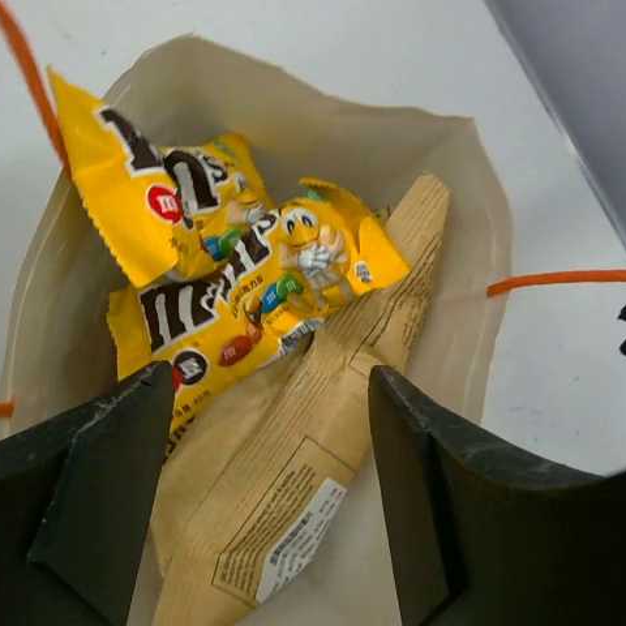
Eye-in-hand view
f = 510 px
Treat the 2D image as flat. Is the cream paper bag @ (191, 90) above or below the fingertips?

above

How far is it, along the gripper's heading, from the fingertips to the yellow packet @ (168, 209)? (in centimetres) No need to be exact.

5 cm

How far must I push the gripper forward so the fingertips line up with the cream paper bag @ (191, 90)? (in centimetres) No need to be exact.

12 cm

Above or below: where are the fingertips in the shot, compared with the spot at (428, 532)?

above

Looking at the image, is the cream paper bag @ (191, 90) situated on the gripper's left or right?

left

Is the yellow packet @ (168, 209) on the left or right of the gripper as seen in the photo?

left

